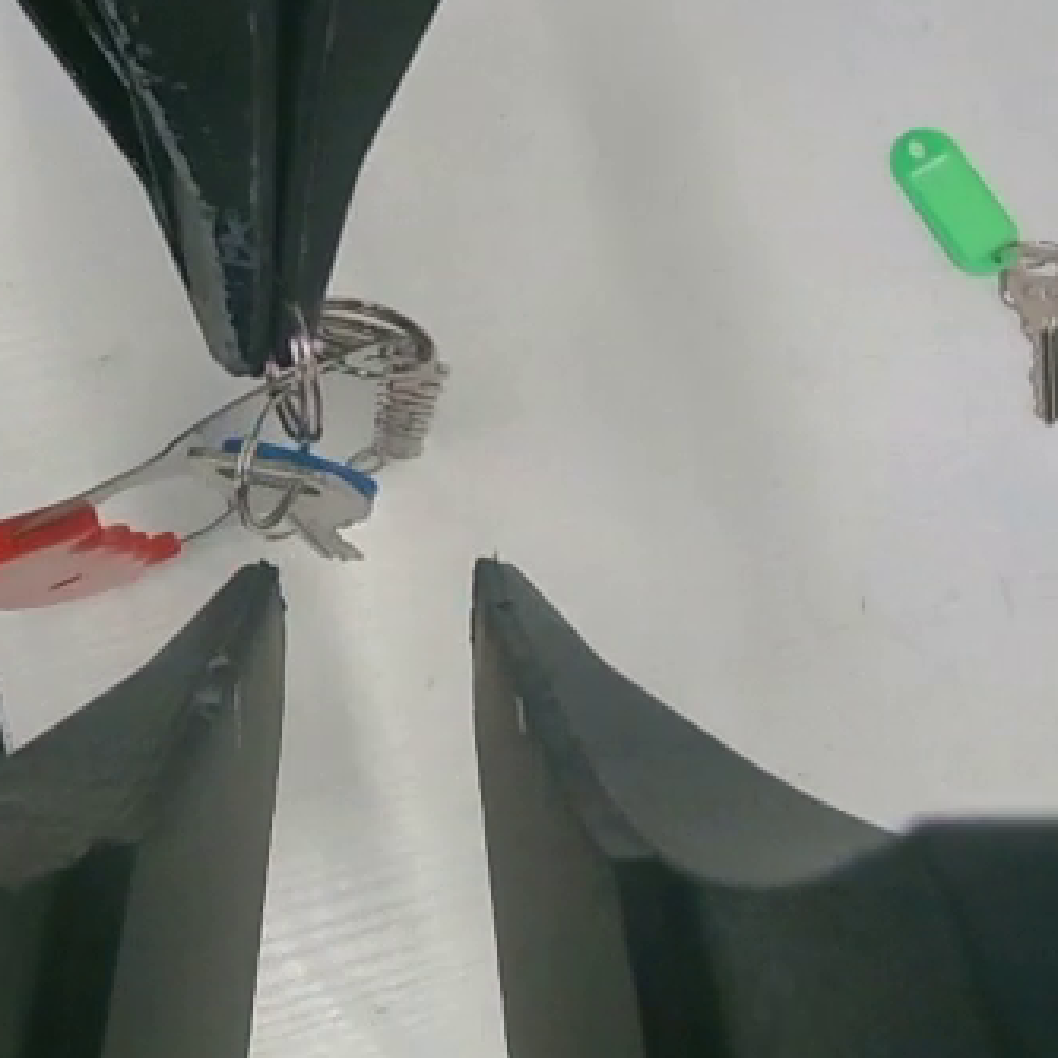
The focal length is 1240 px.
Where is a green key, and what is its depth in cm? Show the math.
Pixel: (942, 185)
Opposite edges: (905, 133), (1001, 267)
Size in pixels = √((1001 − 905)² + (267 − 133)²) = 165 px
Real size ≈ 4.8 cm
Depth = focal length × real size / size in pixels = 1240 × 4.8 / 165 = 36.1 cm
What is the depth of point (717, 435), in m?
0.34
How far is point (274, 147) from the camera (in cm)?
14.0
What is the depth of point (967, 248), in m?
0.35
